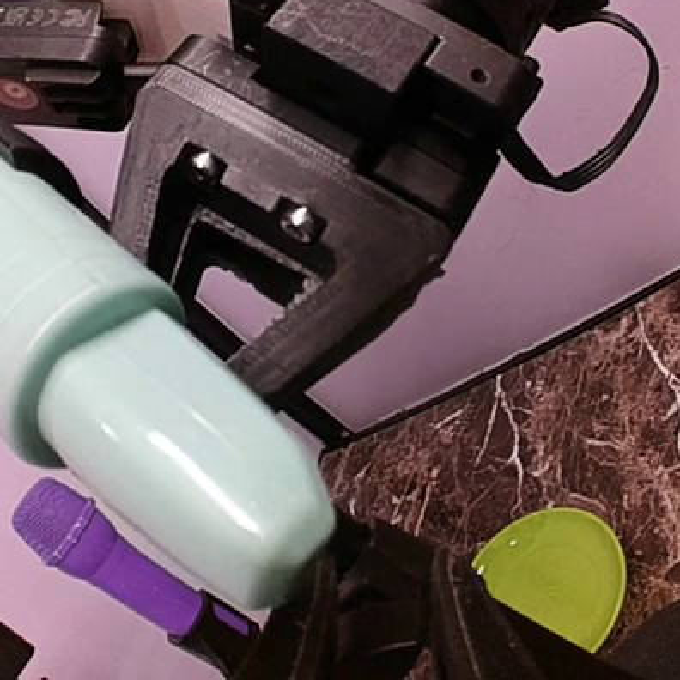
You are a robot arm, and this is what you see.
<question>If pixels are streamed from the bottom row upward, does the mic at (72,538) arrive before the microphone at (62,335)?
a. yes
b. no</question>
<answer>a. yes</answer>
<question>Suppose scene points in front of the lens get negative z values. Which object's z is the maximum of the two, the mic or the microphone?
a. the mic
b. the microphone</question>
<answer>b. the microphone</answer>
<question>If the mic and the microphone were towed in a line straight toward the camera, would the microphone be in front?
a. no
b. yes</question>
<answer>b. yes</answer>
